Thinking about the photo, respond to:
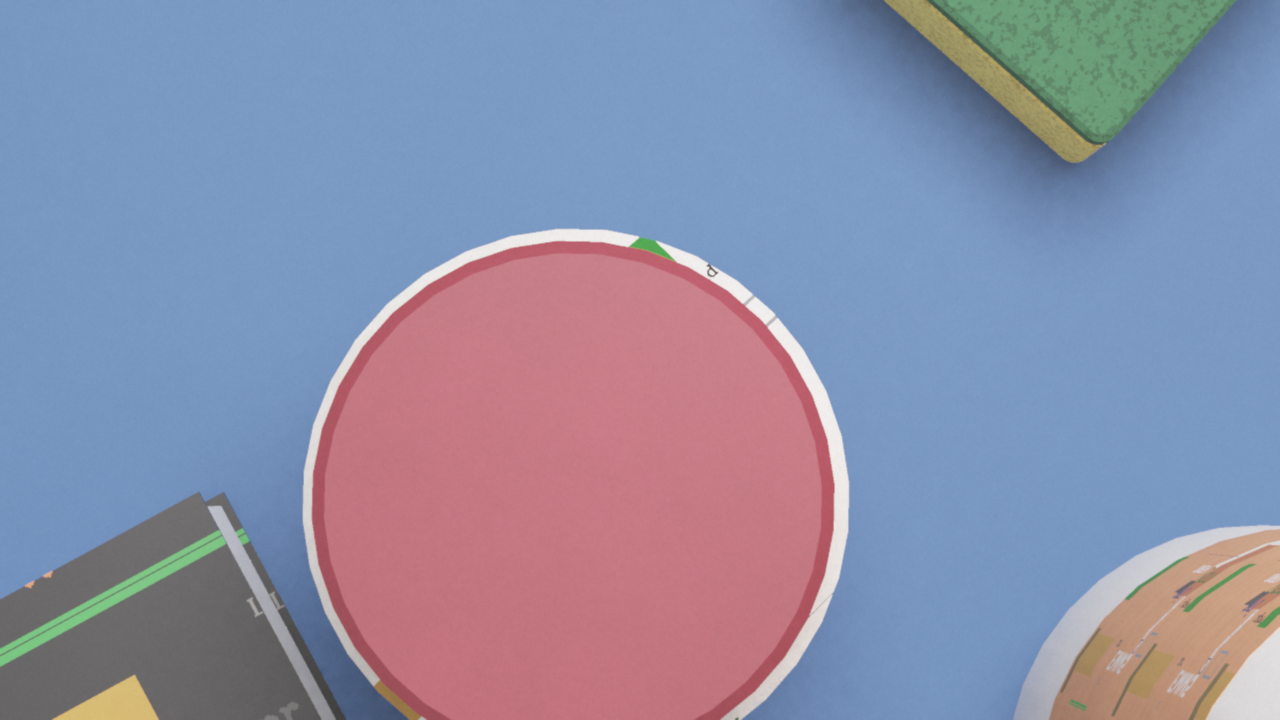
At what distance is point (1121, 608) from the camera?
478 mm

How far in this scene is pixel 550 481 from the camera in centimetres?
42.2

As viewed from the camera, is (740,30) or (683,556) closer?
(683,556)

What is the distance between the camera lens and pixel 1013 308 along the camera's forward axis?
526 millimetres

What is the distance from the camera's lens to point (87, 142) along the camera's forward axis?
52.7 centimetres

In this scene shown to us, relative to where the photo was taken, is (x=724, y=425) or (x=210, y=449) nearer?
(x=724, y=425)

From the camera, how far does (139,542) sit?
493 mm

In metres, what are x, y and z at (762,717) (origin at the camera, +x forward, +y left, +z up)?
(0.523, -0.021, -0.063)

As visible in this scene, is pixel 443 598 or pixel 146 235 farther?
pixel 146 235

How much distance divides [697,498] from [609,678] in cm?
2.8

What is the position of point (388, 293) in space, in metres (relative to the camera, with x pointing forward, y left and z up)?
(0.526, 0.044, 0.012)

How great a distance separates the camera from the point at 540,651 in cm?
42.1

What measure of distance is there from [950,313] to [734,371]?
112 millimetres

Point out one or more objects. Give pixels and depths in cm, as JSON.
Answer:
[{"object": "jar", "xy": [575, 488], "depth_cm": 42.2}]

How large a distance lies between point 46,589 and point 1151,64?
7.96 inches

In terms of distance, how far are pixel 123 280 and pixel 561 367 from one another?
13.1 cm

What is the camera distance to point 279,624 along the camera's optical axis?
1.693 ft

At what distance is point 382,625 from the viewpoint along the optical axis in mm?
421
